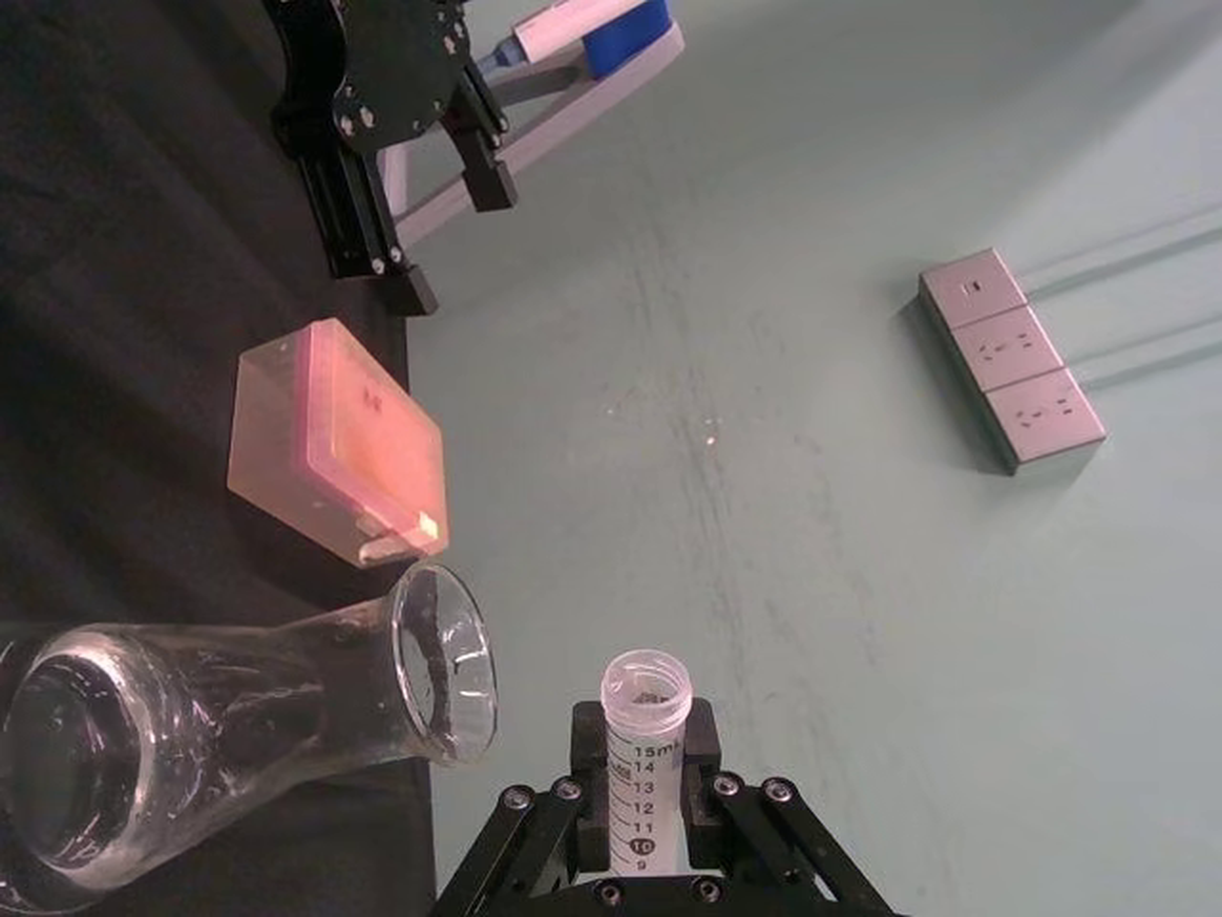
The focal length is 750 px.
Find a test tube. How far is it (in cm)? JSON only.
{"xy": [646, 686], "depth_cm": 14.8}
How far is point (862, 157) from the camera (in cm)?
97.8
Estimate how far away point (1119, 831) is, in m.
0.61
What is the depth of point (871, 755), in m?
0.69
